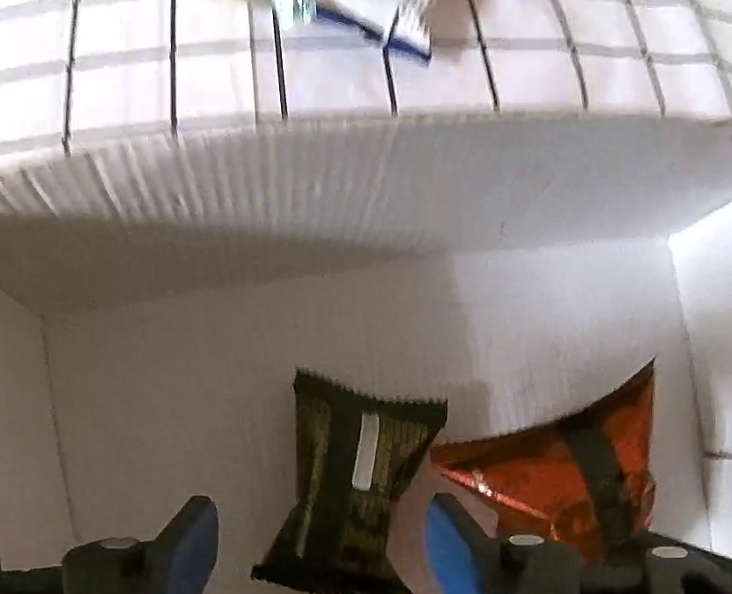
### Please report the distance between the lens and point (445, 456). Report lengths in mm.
215 millimetres

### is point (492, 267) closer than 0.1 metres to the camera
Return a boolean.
False

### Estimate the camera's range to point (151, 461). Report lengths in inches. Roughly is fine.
9 inches

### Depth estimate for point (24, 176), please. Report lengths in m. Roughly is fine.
0.14 metres

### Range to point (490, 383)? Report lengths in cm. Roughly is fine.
26 centimetres

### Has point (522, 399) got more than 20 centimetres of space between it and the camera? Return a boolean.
True

